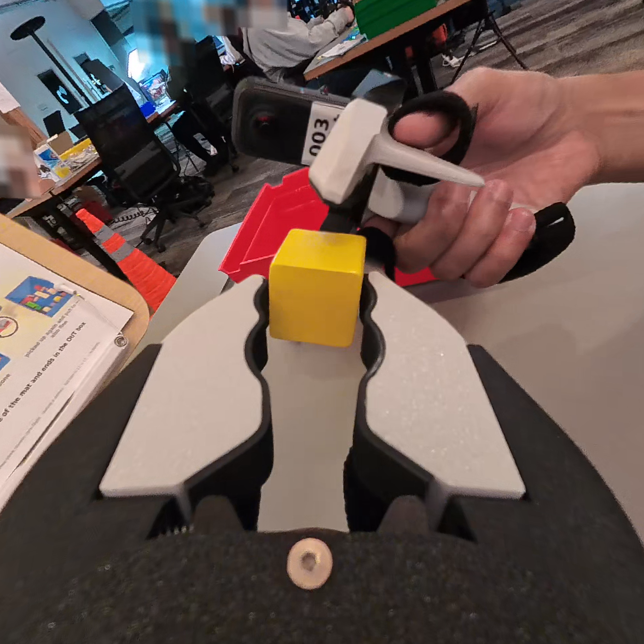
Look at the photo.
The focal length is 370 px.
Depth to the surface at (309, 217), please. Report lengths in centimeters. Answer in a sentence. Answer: The distance from the camera to the surface at (309, 217) is 60.7 cm.
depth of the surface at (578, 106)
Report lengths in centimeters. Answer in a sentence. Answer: In this image, the depth of the surface at (578, 106) is roughly 20.8 cm.
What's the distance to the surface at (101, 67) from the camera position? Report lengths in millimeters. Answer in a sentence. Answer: The distance from the camera to the surface at (101, 67) is 3278 mm.
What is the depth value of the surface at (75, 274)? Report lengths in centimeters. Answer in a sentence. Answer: The surface at (75, 274) is at a depth of 40.0 cm.
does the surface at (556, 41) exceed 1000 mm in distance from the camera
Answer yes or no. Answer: Yes
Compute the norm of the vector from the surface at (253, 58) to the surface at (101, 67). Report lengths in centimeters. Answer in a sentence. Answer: Measured in 3D, the distance from the surface at (253, 58) to the surface at (101, 67) is 229.8 cm.
